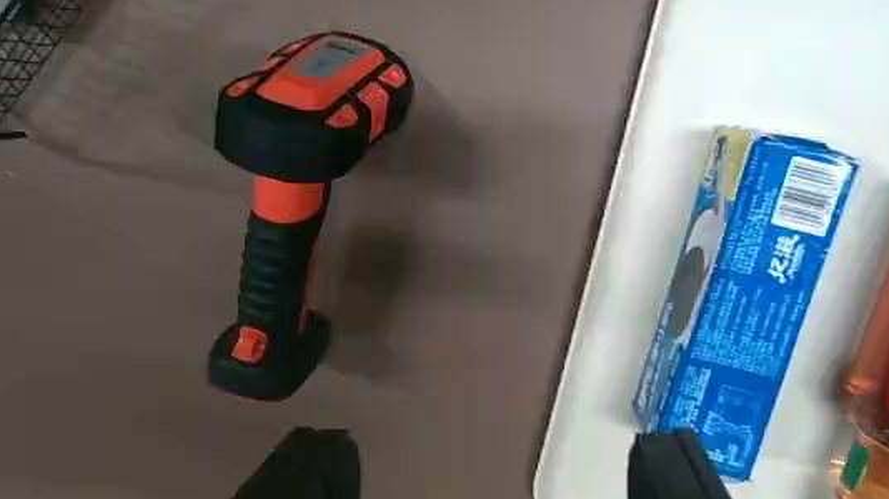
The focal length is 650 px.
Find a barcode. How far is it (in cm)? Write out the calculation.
Position in the image: (814, 185)
Edge pixels: (798, 230), (821, 161)
Size in pixels = sqrt((821 - 798)^2 + (230 - 161)^2) = 73 px
Physical size: about 3.4 cm
Depth = focal length * physical size / size in pixels = 650 * 3.4 / 73 = 30.3 cm
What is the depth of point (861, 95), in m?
0.344
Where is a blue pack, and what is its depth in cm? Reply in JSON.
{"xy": [773, 193], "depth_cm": 30.4}
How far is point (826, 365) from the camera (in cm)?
37.8
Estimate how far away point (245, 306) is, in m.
0.328
